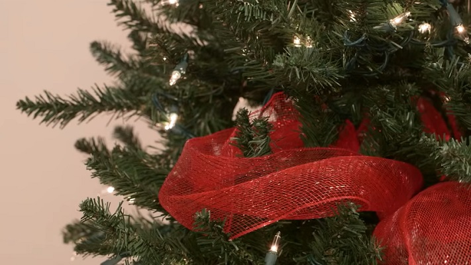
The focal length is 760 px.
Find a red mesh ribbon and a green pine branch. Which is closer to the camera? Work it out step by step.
Red mesh ribbon: pixel (282, 177), depth ≈ 81.4 cm
Green pine branch: pixel (84, 105), depth ≈ 102.2 cm
Depths: 81.4 < 102.2
Answer: red mesh ribbon
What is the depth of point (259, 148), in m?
0.842
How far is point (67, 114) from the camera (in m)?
1.017
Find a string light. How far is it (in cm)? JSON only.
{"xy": [179, 70], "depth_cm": 94.5}
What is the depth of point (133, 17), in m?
1.023
